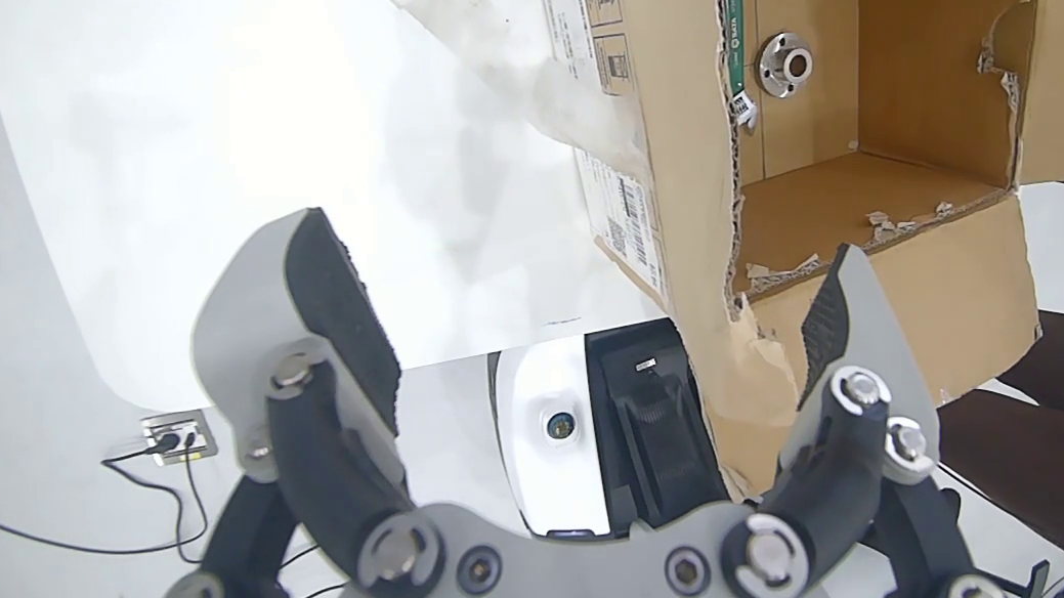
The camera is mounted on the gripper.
If you stood in front of the camera facing into its lens, which hand would be on the side of the round metal flange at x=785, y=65: right or left?
(A) right
(B) left
=> (B)
If the image centre were the origin and the x-axis pointed left, would the round metal flange's x value be negative or positive?
(A) positive
(B) negative
=> (B)
